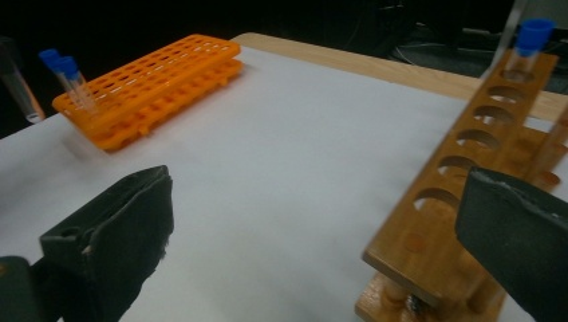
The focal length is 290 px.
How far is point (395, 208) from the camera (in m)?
0.15
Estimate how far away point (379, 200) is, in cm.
25.6
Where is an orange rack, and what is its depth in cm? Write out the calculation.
Pixel: (149, 89)
Opposite edges: (78, 127), (239, 50)
Size in pixels = sqrt((239 - 78)**2 + (127 - 50)**2) = 178 px
True size ~ 23.3 cm
Depth = focal length * true size / size in pixels = 290 * 23.3 / 178 = 38.0 cm
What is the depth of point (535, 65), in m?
0.22
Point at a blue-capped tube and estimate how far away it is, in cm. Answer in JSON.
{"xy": [535, 31], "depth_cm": 18.4}
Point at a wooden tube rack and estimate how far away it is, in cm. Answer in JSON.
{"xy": [430, 285], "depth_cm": 11.9}
